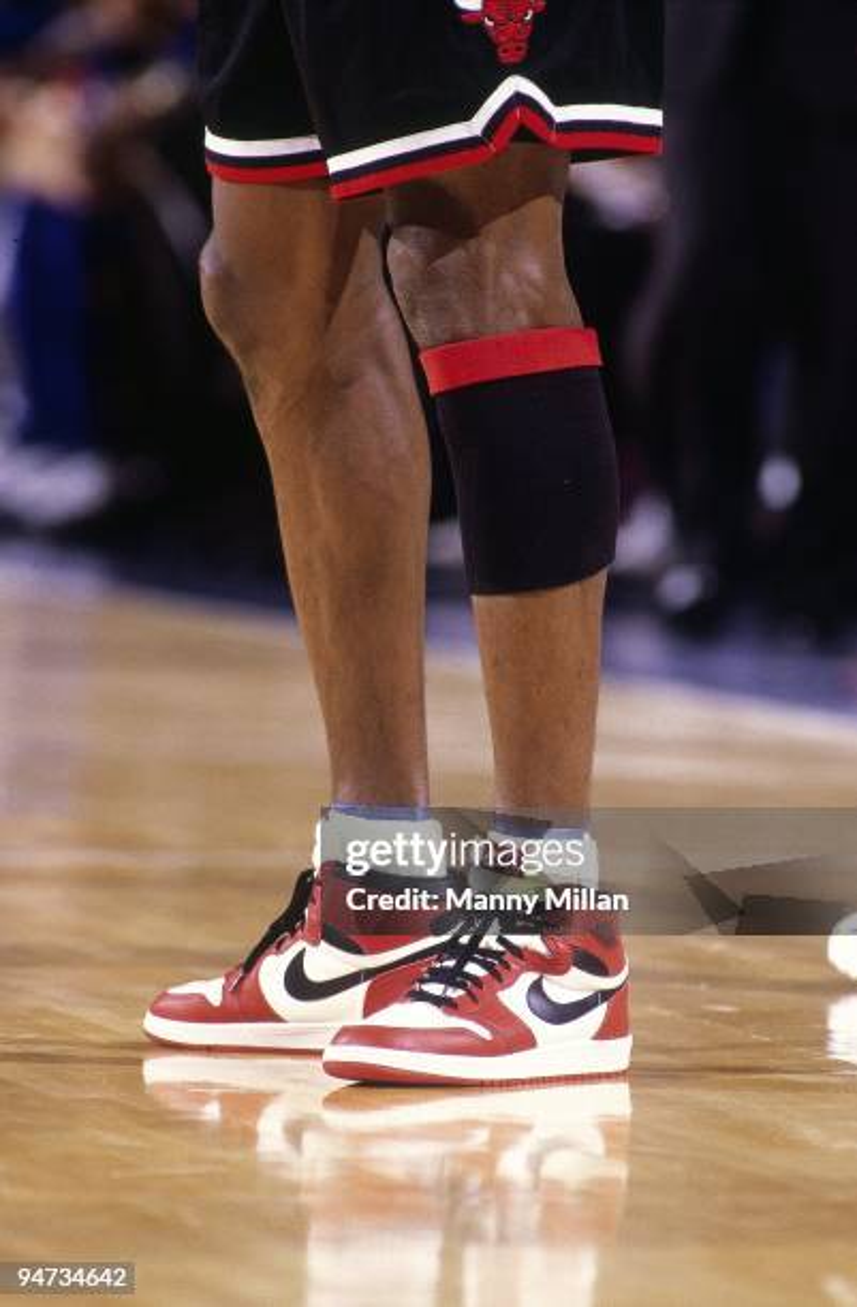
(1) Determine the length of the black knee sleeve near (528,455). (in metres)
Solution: 0.19 meters
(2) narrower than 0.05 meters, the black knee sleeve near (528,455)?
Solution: No
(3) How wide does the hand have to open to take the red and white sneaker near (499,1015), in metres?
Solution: 0.12 meters
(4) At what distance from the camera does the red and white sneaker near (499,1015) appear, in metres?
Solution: 3.54 meters
